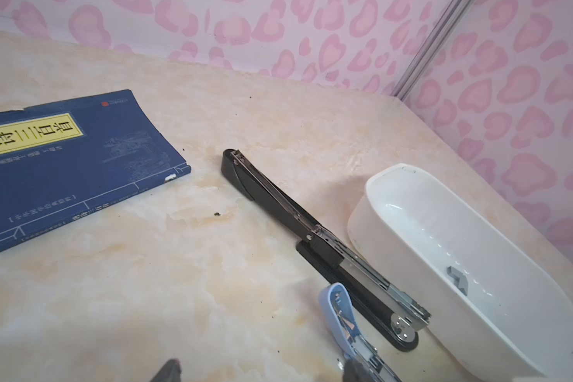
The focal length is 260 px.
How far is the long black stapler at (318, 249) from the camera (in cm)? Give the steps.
Physical size ≈ 27.9 cm
Endpoints: (221, 166), (417, 334)
Size in the image = √((417 - 221)² + (334 - 166)²) = 258 px
Depth = focal length × physical size / size in the image = 260 × 27.9 / 258 = 28.1 cm
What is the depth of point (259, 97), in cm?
49.2
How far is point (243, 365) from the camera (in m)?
0.209
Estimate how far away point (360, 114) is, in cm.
60.0
